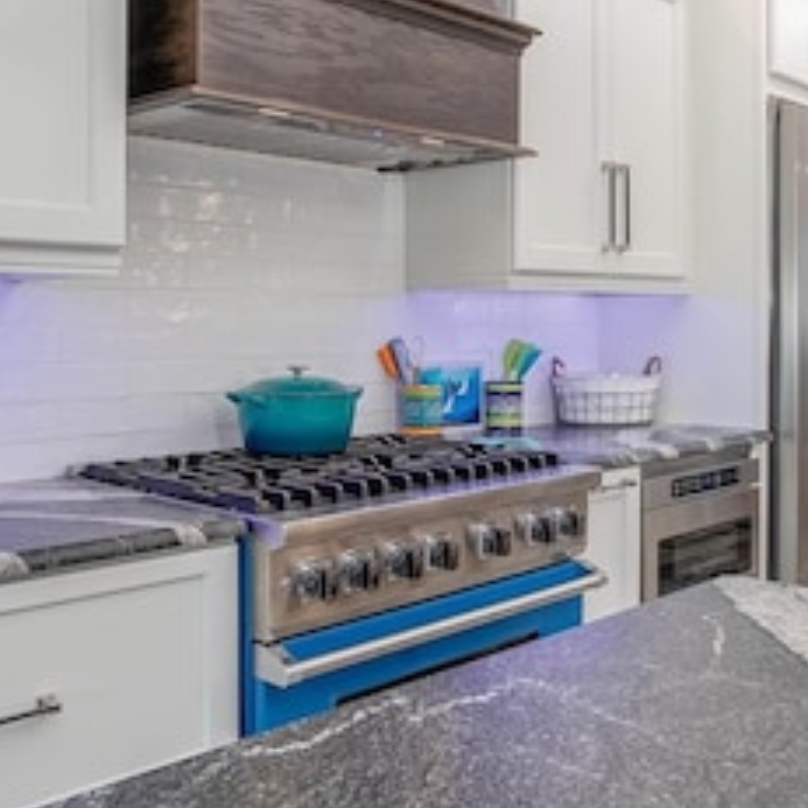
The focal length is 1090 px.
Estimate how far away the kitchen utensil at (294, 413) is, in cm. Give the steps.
Edge pixels: (228, 397), (360, 397)
Real size ≈ 28.3 cm
Apparent size = 360 − 228 = 132 px
Distance from the camera = focal length × real size ÷ apparent size = 1090 × 28.3 ÷ 132 = 233.7 cm
